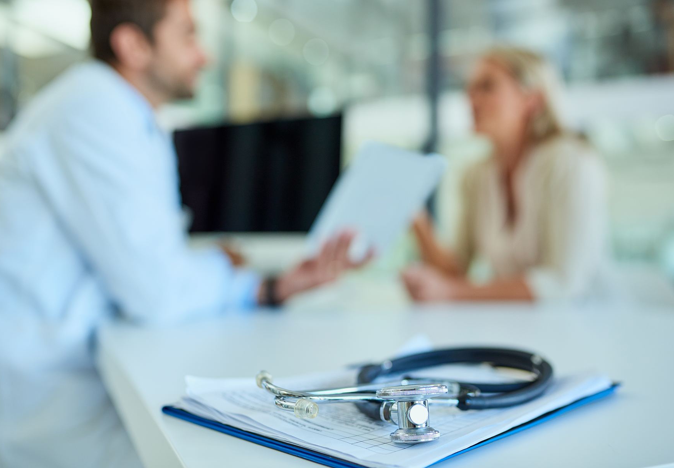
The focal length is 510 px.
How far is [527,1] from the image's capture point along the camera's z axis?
8.49ft

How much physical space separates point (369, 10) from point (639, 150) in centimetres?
153

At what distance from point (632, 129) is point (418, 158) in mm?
1937

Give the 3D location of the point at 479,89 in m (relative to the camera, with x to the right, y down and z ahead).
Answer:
(0.47, -0.47, 1.68)

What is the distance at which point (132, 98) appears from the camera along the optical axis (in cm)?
102

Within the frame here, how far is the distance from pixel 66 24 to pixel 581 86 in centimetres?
278

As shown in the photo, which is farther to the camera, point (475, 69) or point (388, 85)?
point (388, 85)

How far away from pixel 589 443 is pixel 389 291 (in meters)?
1.34

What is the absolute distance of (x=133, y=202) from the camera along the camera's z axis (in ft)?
2.94

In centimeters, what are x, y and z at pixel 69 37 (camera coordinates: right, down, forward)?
(-152, -111, 290)

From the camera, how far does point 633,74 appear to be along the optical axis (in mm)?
2371

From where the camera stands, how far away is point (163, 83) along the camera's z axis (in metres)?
1.24

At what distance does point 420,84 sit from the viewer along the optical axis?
266 cm

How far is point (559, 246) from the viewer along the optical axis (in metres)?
1.43

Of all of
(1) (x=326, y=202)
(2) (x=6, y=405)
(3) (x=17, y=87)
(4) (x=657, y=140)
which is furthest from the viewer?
(3) (x=17, y=87)

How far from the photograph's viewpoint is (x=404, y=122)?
268cm

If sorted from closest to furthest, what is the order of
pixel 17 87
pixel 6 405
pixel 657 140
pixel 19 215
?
pixel 6 405
pixel 19 215
pixel 657 140
pixel 17 87

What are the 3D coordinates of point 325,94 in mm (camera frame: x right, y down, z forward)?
(-66, -768, 2825)

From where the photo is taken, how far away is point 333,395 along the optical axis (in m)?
0.36

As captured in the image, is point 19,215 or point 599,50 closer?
point 19,215

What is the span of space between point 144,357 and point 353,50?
2.42 meters

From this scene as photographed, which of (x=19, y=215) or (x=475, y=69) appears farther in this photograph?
(x=475, y=69)

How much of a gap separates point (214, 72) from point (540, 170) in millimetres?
2140
